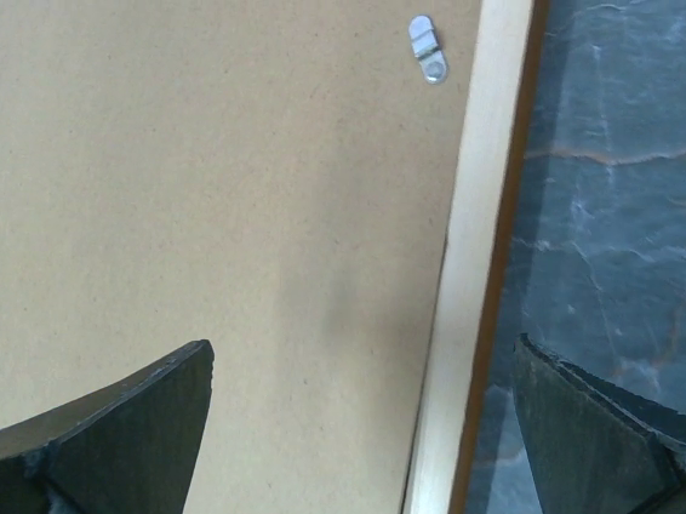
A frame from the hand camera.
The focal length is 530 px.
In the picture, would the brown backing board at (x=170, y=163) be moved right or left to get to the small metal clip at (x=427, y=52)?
right
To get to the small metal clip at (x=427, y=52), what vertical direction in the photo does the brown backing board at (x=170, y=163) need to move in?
up
